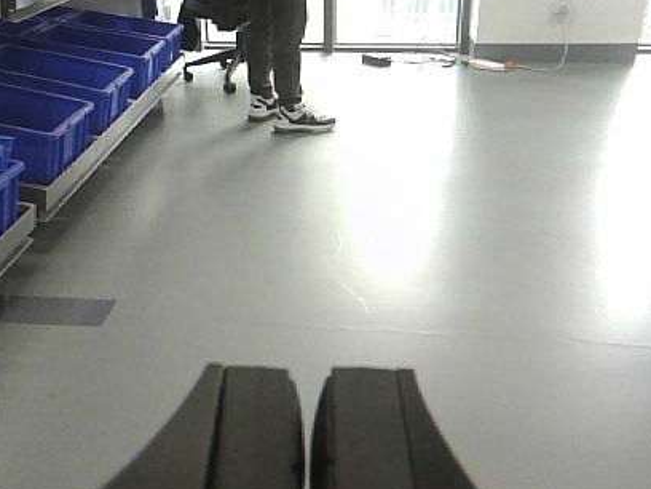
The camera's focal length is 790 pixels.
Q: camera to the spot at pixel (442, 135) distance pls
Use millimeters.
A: 3386 millimeters
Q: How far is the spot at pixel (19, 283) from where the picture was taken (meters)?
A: 2.109 meters
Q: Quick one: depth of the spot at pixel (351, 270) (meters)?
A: 2.218 meters
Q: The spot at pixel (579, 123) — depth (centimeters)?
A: 353.5 centimeters
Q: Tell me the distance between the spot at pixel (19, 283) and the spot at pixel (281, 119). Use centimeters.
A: 161.6 centimeters
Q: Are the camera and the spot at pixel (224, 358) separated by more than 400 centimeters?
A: nope
